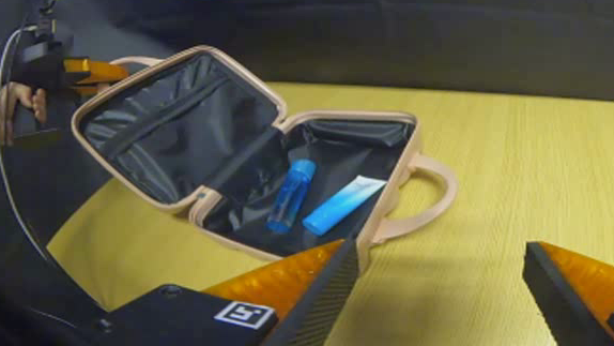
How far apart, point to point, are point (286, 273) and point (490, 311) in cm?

As the crow flies, point (286, 273) to point (490, 311) is 25.2 cm.

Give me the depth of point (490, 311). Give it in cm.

The camera is separated from point (490, 311) by 25.8 cm.

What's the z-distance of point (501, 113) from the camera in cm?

The distance between the lens and point (501, 113) is 47.1 cm.

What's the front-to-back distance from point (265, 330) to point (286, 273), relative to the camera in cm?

Measured from the camera, point (286, 273) sits behind point (265, 330) by 4.3 cm.

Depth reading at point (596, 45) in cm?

The depth of point (596, 45) is 31.8 cm.

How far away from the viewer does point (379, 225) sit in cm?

The photo places point (379, 225) at a depth of 36.3 cm.

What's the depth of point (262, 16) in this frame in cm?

Point (262, 16) is at a depth of 59.3 cm.

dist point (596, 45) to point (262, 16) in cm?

The 3D distance between point (596, 45) and point (262, 16) comes to 63.8 cm.

